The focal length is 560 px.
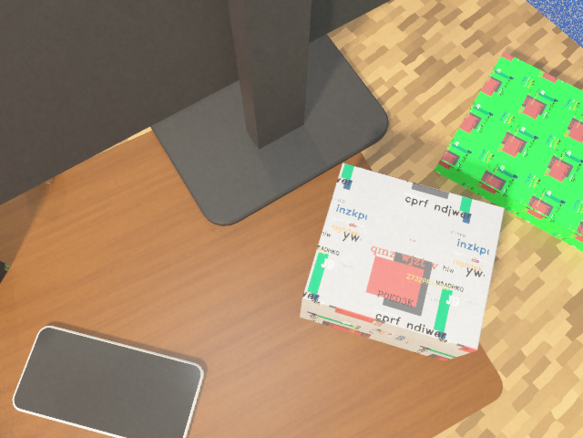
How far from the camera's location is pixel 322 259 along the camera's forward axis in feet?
1.476

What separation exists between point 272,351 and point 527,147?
0.322m

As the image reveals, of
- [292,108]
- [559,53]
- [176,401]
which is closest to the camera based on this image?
[176,401]

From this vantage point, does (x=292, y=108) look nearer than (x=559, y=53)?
Yes

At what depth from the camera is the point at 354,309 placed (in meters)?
0.437

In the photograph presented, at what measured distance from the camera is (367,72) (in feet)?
2.037

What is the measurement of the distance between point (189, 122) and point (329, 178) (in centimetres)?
15.7

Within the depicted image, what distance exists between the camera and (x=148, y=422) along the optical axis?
494 millimetres

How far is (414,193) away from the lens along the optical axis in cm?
46.9

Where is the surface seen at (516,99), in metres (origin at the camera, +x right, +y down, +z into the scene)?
(0.232, -0.123, 0.580)

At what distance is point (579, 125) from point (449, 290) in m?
0.260

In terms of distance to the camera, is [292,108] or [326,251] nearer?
[326,251]

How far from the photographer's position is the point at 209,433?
499 mm

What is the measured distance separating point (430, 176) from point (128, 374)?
1.153 ft

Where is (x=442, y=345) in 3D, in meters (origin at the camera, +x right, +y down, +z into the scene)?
(0.121, 0.101, 0.451)

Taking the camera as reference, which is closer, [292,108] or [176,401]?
[176,401]

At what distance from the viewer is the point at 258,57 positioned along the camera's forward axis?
435 mm

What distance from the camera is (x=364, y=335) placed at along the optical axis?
20.37 inches

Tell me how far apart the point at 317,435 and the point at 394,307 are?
149 millimetres

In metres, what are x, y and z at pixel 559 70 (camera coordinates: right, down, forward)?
(0.298, -0.164, 0.623)

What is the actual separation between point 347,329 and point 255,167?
0.185 meters

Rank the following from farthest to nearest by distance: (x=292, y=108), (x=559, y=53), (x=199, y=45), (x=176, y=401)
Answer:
(x=559, y=53)
(x=292, y=108)
(x=176, y=401)
(x=199, y=45)

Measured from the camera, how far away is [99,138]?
45.5 centimetres
